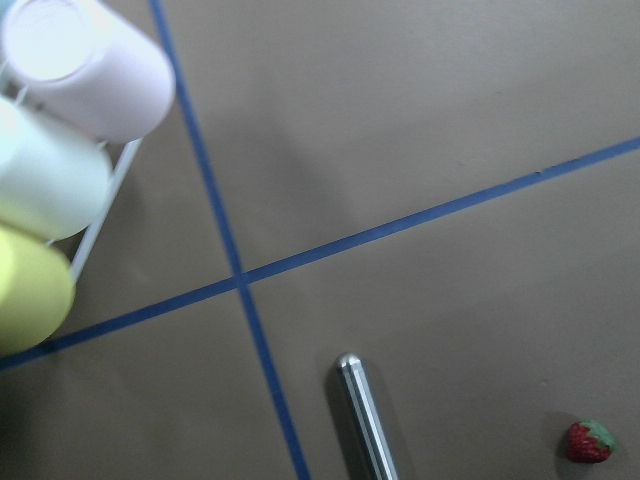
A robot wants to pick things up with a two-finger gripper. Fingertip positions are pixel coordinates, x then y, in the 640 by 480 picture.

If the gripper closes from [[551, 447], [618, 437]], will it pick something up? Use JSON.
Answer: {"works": true}

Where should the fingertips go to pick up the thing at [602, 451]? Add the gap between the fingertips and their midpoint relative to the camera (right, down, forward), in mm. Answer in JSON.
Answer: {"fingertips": [[570, 473], [598, 408]], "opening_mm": 56, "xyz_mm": [209, 157, 366]}

